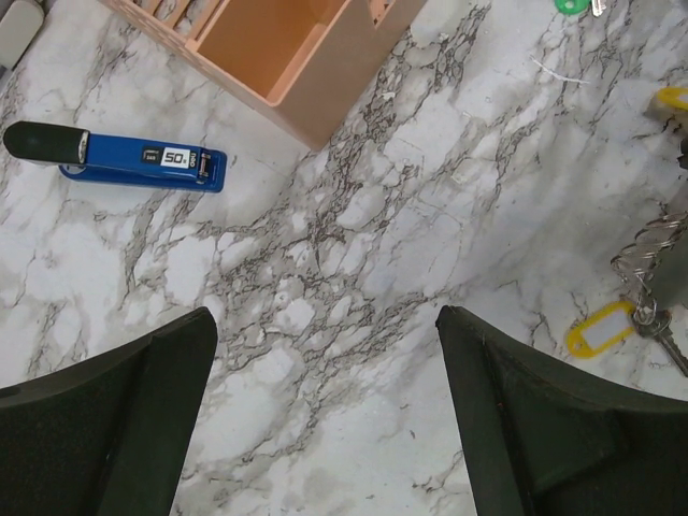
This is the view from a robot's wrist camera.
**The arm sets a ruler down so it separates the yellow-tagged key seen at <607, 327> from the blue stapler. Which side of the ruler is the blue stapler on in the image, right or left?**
Left

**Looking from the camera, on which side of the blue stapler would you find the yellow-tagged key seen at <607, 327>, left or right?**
Right

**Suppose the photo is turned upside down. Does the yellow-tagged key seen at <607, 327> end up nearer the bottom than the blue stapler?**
No

